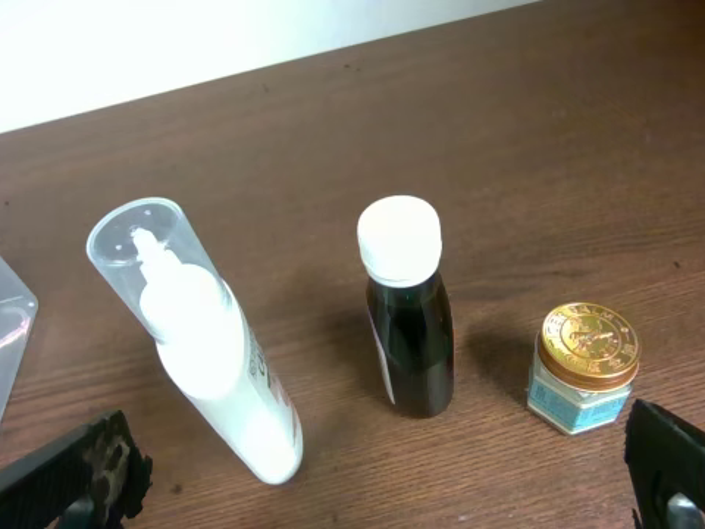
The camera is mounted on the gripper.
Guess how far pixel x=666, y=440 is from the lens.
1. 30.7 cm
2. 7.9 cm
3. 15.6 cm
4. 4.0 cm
2.
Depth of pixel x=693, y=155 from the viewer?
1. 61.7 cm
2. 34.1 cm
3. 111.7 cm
2.
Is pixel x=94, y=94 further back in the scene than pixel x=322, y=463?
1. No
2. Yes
2.
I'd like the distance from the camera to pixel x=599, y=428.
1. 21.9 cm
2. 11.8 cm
1.
